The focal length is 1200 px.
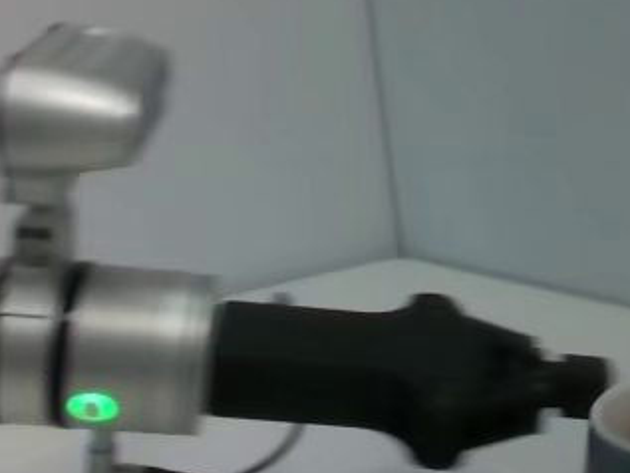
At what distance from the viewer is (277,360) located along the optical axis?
40.7 cm

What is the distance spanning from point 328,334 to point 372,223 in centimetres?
58.1

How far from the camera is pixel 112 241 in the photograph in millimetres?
896

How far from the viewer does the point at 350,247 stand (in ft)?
3.24

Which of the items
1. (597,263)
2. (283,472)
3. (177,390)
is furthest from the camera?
(597,263)

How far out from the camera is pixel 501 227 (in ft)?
2.84

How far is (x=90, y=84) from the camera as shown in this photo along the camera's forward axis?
1.243 ft

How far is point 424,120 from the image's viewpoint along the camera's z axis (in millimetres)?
935

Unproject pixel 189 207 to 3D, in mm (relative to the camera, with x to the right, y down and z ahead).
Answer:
(-94, -22, 922)

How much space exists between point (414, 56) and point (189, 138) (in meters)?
0.18

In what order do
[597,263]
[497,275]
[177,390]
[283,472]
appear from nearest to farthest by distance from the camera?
[177,390] < [283,472] < [597,263] < [497,275]

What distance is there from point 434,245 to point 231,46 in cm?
22.1

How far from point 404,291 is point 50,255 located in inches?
19.42

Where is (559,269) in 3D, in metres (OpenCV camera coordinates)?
(0.167, 0.023, 0.815)

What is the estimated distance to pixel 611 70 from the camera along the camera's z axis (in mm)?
732

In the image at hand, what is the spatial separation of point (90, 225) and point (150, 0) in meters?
0.17

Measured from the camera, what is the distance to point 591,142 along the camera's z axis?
76.2 cm

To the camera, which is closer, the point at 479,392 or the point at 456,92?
the point at 479,392

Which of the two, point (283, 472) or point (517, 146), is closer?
point (283, 472)

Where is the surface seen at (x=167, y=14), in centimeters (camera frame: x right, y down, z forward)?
(-10.8, -16.5, 90.2)

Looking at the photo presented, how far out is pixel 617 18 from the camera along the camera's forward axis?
0.72 meters

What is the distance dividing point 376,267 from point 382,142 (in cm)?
10.6
